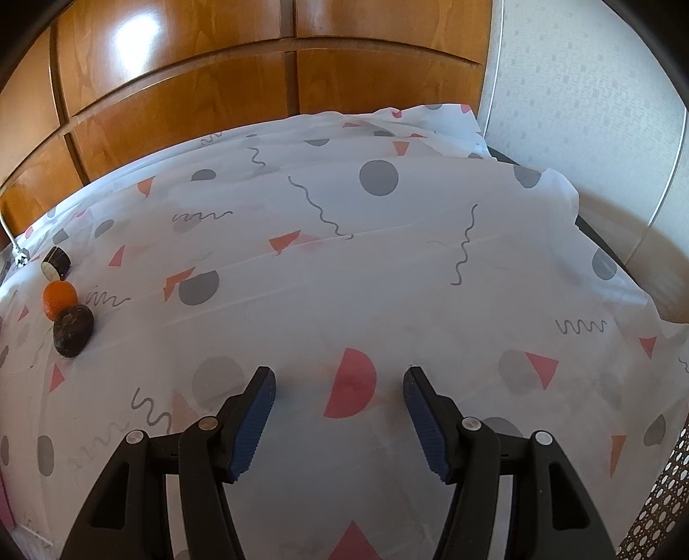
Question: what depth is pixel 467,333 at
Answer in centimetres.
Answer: 13.7

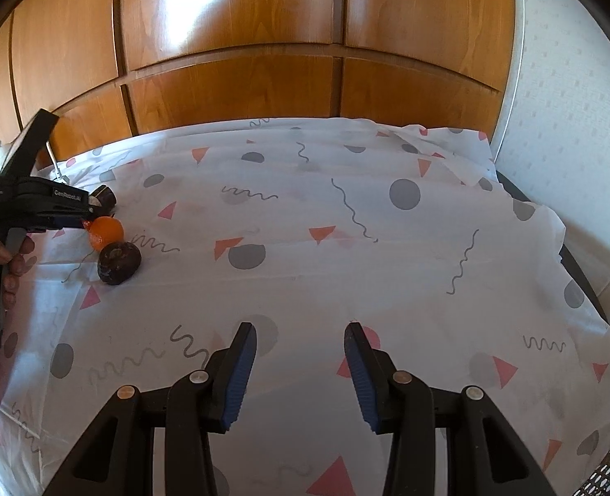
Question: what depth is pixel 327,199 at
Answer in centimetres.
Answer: 25.3

